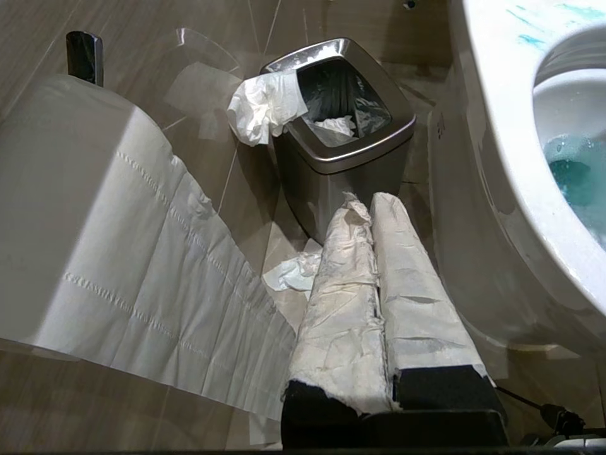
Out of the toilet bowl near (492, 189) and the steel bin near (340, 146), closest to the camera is the toilet bowl.
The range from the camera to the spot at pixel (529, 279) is 39 centimetres.
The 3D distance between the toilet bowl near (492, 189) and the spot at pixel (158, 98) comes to 33 centimetres.
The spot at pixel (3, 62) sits 22 centimetres from the camera.
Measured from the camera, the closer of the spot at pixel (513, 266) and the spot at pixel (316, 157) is the spot at pixel (513, 266).
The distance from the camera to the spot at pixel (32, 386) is 26 centimetres.
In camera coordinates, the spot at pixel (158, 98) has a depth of 38 centimetres.
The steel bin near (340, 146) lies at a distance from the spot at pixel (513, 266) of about 27 centimetres.
